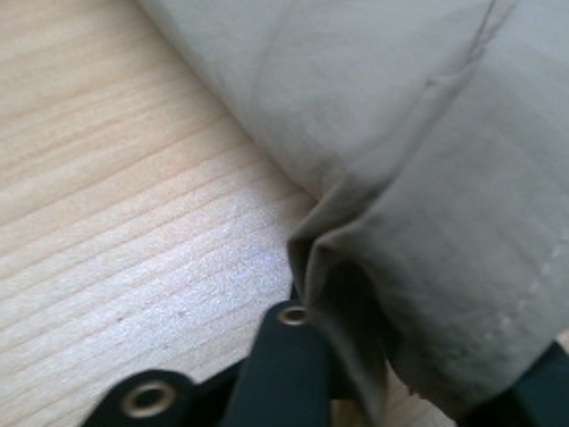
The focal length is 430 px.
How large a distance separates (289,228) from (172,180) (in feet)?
0.128

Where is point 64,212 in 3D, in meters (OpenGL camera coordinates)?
(-0.063, 0.000, -0.131)

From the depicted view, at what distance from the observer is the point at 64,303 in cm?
11.8

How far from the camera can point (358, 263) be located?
7.1 centimetres

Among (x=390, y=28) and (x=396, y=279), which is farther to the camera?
(x=390, y=28)

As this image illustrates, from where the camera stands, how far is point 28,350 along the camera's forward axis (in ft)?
0.369

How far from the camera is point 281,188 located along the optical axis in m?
0.131

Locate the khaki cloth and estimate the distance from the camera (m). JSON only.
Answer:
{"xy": [465, 202], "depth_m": 0.068}

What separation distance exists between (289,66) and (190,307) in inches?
2.93

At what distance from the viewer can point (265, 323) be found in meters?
0.078

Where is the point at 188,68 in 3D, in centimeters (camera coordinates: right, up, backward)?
(-3.3, 5.1, -15.6)

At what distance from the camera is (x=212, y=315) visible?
11.3cm

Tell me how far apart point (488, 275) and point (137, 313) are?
0.088 m

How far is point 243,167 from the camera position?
0.444 feet

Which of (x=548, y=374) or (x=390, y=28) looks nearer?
(x=548, y=374)

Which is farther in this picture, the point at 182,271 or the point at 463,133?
the point at 182,271

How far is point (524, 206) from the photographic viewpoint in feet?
0.220

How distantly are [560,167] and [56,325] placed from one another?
0.121 m
